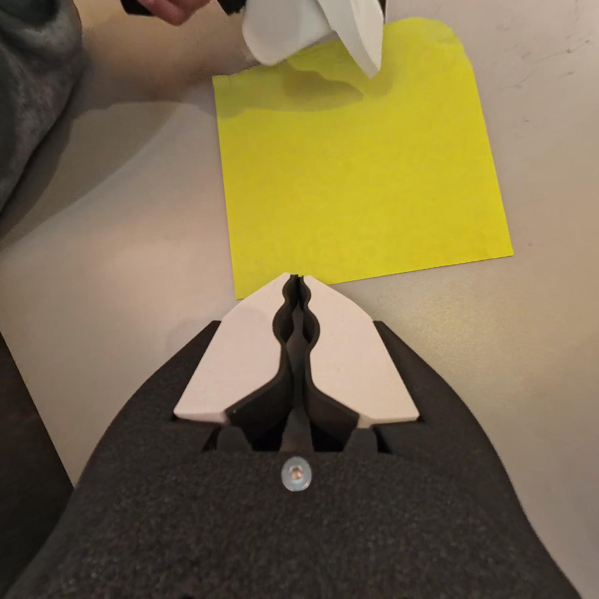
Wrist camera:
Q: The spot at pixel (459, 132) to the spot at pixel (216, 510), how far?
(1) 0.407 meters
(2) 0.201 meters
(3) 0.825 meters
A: 2
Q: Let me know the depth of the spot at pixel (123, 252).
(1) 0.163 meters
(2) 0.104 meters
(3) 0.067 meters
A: 1
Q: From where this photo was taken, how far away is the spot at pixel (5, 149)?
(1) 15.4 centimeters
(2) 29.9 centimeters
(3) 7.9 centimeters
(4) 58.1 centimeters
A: 1
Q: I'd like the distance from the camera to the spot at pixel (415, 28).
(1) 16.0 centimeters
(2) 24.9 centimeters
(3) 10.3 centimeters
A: 1
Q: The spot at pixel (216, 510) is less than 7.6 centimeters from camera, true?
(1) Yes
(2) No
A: 1
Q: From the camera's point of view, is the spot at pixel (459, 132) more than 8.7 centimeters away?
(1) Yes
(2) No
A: 1
